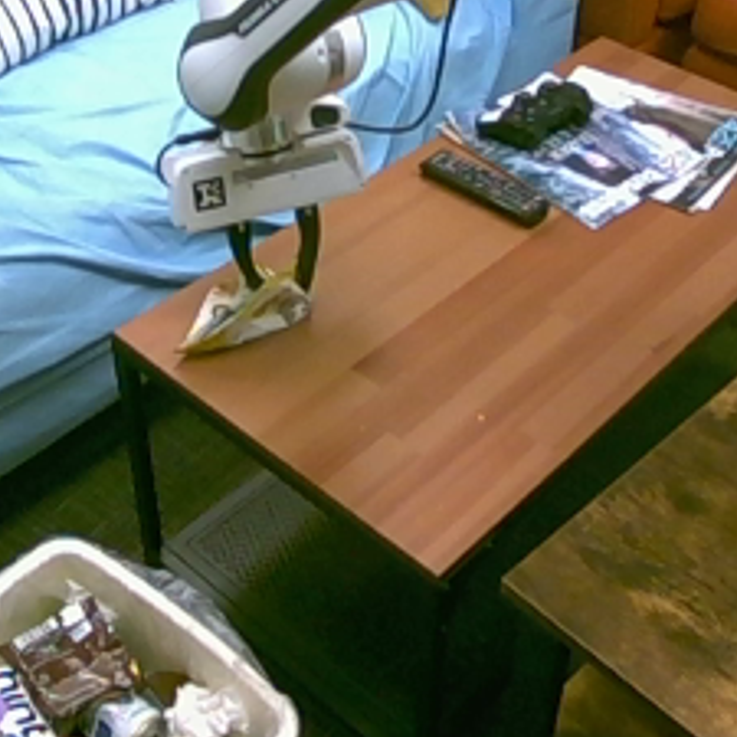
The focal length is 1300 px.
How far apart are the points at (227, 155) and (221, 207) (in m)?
0.053
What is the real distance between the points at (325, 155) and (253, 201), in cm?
8.6
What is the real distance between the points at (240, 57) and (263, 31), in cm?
3.5
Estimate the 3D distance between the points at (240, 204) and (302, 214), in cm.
7.0
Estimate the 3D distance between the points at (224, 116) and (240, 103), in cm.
2.3
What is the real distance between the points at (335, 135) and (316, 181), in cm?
5.2
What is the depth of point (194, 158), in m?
1.253
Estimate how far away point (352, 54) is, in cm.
117.1
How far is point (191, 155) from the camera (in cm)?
125.7
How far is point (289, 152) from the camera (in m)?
1.285
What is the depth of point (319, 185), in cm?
130.6
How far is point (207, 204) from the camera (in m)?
1.269
